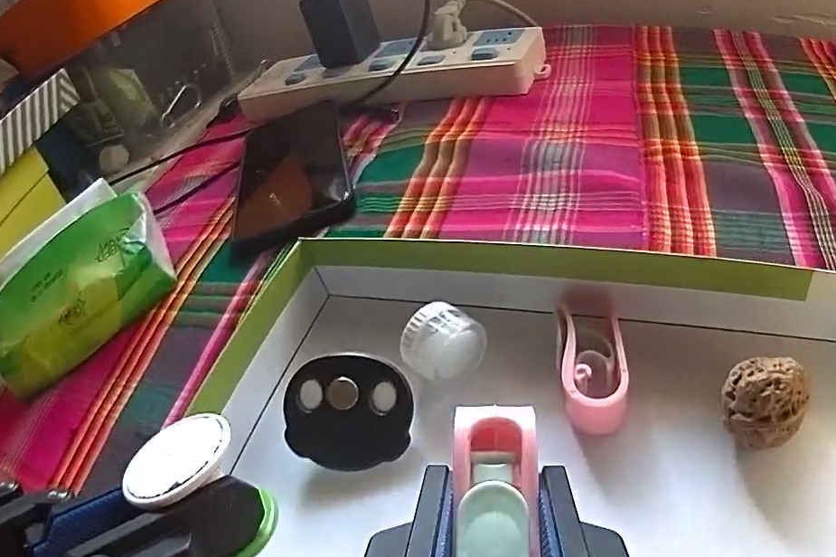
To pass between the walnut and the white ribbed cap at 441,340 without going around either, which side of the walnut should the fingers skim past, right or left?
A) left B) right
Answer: A) left
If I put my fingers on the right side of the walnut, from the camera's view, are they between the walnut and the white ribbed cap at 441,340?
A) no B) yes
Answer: A) no
